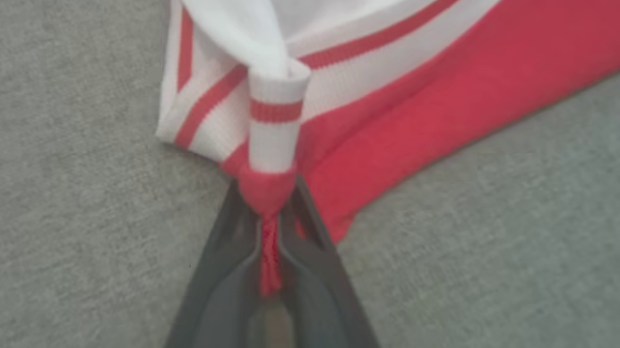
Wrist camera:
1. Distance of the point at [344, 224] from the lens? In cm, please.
9.9
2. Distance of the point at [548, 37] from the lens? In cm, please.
11.1
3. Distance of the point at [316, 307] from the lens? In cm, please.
7.0
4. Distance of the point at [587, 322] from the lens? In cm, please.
10.2
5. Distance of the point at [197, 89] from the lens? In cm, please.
8.7
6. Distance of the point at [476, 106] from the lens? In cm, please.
10.4
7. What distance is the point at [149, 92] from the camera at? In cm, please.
10.4
